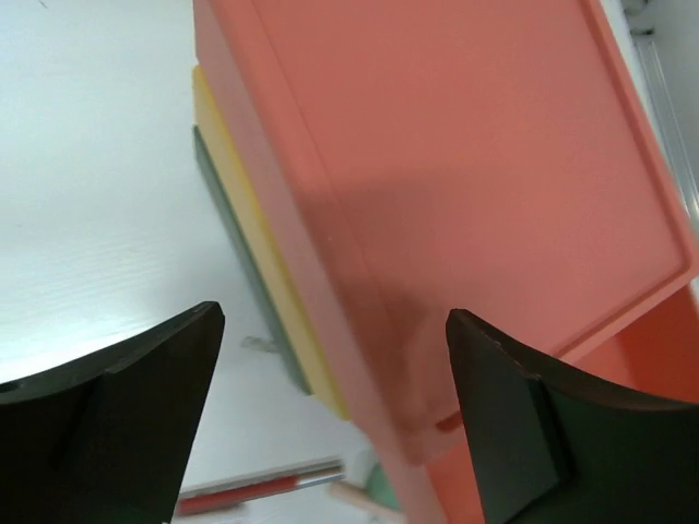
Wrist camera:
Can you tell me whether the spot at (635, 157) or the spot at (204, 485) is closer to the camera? the spot at (635, 157)
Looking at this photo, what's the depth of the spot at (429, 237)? 164 mm
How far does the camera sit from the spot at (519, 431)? 87 mm
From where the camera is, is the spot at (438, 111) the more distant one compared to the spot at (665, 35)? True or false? false
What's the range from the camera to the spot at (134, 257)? 328 mm
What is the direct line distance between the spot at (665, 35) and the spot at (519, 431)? 747 mm
